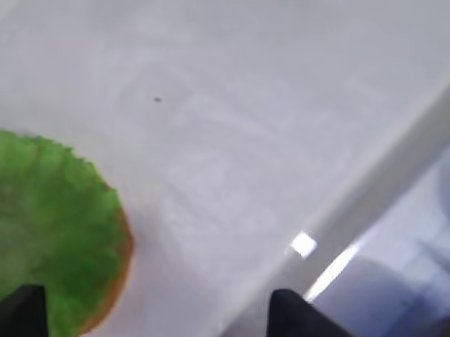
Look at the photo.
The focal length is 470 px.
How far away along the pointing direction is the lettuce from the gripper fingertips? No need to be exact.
119 mm or so.

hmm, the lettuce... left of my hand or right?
Pretty sure it's left.

